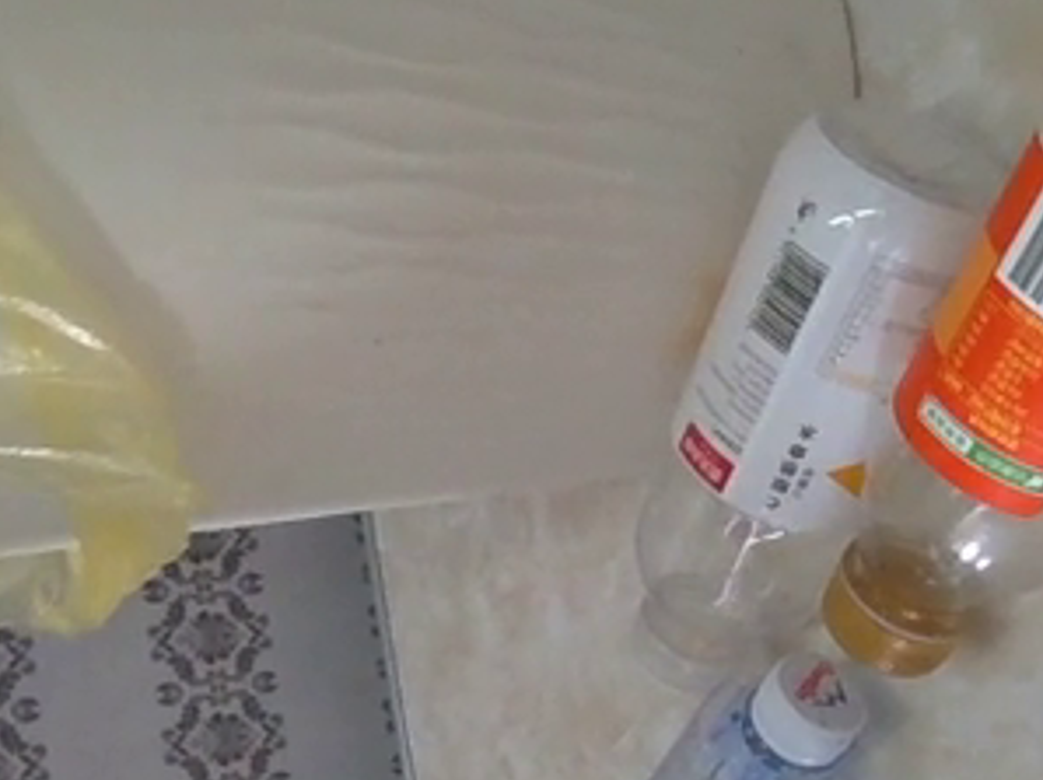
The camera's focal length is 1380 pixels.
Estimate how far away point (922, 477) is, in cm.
36.2
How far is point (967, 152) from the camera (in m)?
0.36
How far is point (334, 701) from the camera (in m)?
0.83
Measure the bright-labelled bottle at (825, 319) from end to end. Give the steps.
Real size ~ 18.7 cm
Edge pixels: (679, 684), (909, 113)
Size in the image = sqrt((909 - 679)**2 + (684 - 113)**2) = 616 px
